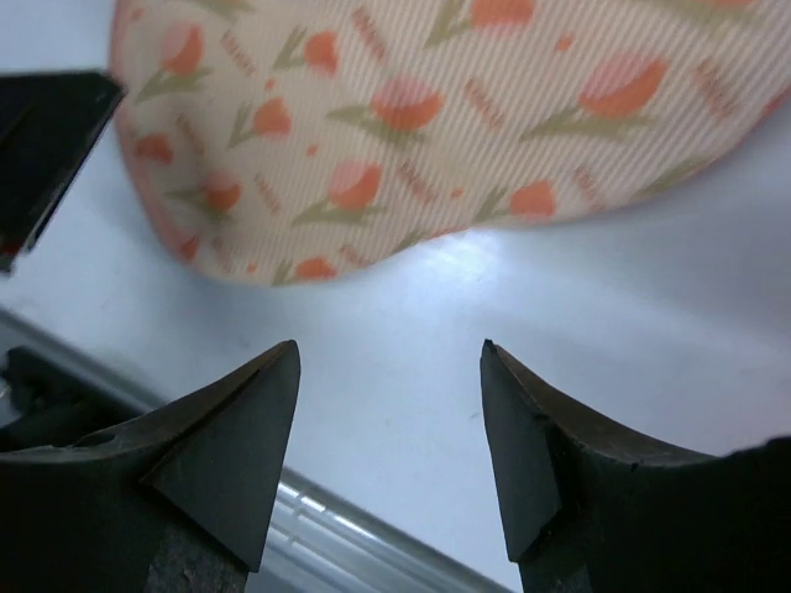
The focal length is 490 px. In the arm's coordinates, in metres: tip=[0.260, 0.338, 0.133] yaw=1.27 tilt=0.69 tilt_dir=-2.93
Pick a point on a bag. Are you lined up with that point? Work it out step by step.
Bag: at (408, 111)
Where the gripper would land, going straight down: (483, 268)
Error right in the picture ~ -0.027 m
Error up in the picture ~ 0.076 m
Picture right, in the arm's axes = (cos(yaw), sin(yaw)) = (cos(1.27), sin(1.27)) = (0.296, 0.955)
Picture up, in the arm's axes = (-sin(yaw), cos(yaw)) = (-0.955, 0.296)
Move = error right * picture right + error up * picture up = -0.027 * (0.296, 0.955) + 0.076 * (-0.955, 0.296) = (-0.081, -0.003) m
Target = tip + move = (0.260, 0.338) + (-0.081, -0.003) = (0.179, 0.335) m
Length of the move = sqrt((-0.081)**2 + (-0.003)**2) = 0.081 m
Lined up (within 0.02 m)? 0.081 >= 0.02, so no
